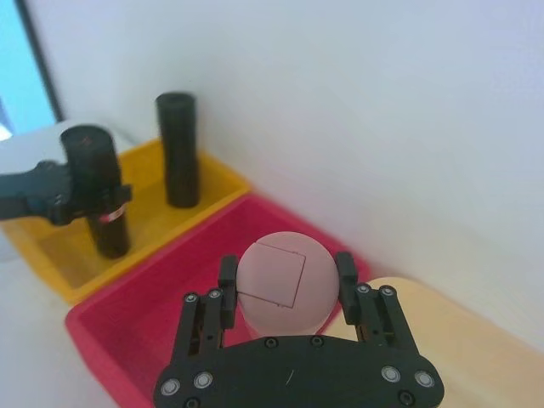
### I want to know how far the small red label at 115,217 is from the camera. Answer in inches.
about 14 inches

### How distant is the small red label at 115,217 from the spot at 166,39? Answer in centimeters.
about 23 centimeters

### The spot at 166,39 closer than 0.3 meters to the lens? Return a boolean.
false

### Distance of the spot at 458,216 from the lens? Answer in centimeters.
about 28 centimeters

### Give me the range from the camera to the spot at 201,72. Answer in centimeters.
about 40 centimeters

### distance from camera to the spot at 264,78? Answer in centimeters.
about 34 centimeters

